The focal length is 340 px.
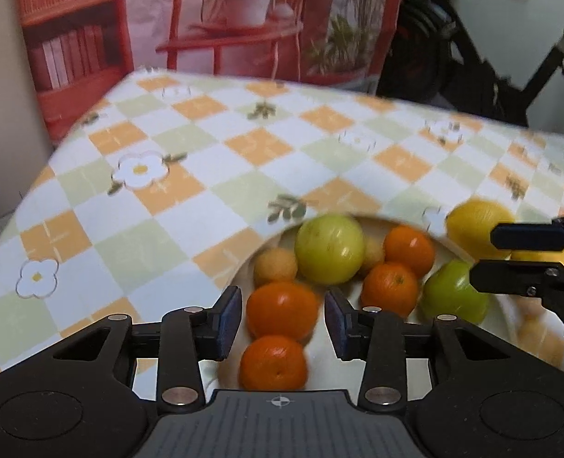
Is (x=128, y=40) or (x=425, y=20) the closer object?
(x=128, y=40)

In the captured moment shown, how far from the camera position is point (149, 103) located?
15.76 inches

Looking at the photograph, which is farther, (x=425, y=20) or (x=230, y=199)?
(x=425, y=20)

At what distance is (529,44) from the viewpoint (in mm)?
1030

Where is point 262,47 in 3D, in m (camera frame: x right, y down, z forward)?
(-0.053, -0.494, 0.849)

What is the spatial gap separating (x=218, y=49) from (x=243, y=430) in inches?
34.54

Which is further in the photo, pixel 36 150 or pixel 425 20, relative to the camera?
pixel 425 20

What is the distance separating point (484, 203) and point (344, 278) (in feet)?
0.467

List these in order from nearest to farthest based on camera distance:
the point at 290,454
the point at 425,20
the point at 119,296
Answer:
the point at 290,454 < the point at 119,296 < the point at 425,20

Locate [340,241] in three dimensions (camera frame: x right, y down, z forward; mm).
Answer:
(37, 8, 214)

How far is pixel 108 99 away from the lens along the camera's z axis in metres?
0.407

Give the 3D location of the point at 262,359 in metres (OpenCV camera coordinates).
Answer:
(-0.010, 0.066, 0.166)

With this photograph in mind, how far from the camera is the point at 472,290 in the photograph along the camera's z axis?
196 millimetres

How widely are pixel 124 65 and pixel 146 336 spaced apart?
0.711 meters

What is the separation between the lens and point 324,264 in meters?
0.212

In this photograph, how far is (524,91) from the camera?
38.17 inches

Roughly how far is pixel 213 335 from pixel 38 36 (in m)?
0.672

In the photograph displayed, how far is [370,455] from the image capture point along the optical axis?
46 millimetres

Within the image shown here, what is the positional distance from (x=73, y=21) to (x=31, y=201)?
0.449 m

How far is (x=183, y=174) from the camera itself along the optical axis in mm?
311

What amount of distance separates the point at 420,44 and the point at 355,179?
47.49 inches

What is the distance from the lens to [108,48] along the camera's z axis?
22.38 inches

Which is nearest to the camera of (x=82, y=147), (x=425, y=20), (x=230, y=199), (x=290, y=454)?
(x=290, y=454)
